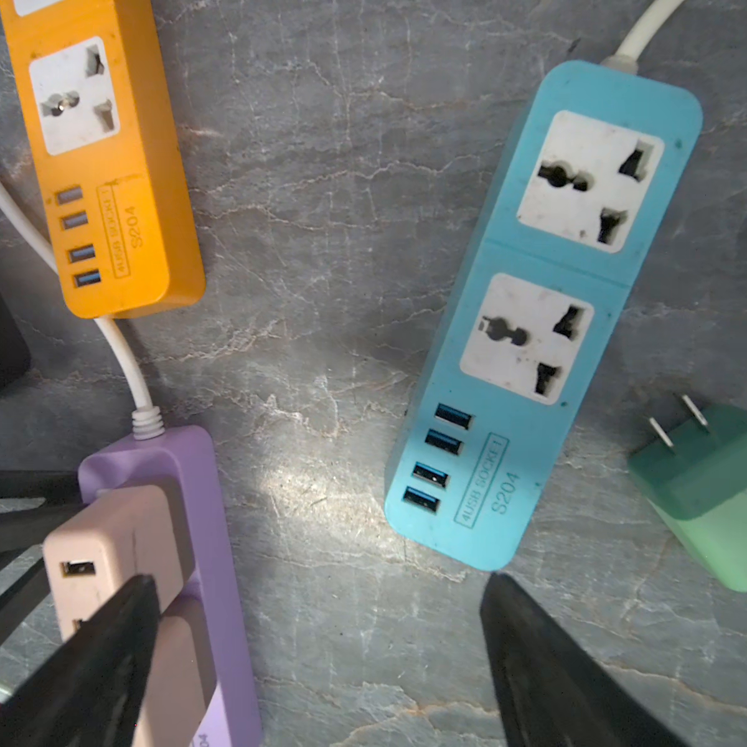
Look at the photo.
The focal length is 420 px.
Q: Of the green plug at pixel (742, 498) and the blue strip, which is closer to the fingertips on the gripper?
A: the blue strip
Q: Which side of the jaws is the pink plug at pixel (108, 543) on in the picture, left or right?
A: left
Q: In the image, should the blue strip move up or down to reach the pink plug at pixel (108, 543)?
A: down
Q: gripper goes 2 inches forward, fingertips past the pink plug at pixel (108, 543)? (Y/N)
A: Y
